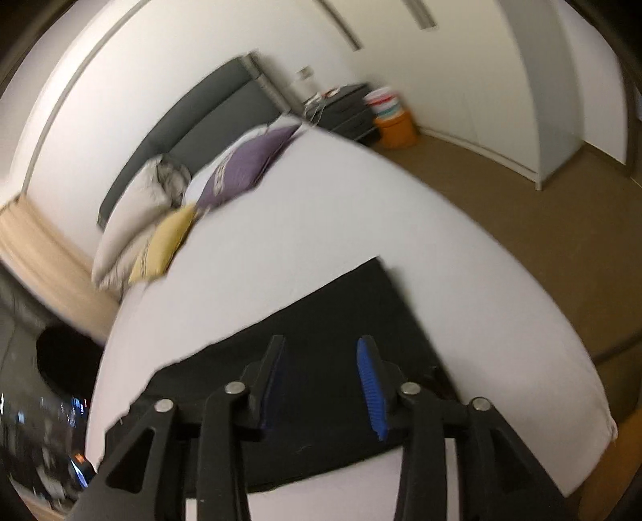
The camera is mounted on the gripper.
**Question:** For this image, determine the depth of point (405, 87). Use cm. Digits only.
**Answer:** 115.9

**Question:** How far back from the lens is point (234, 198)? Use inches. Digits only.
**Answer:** 37.3

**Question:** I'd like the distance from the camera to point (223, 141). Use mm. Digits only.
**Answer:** 1605

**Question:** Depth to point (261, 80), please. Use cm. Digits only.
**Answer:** 141.9

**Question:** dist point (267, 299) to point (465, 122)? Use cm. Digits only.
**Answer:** 132.6

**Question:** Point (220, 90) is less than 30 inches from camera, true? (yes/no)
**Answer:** No

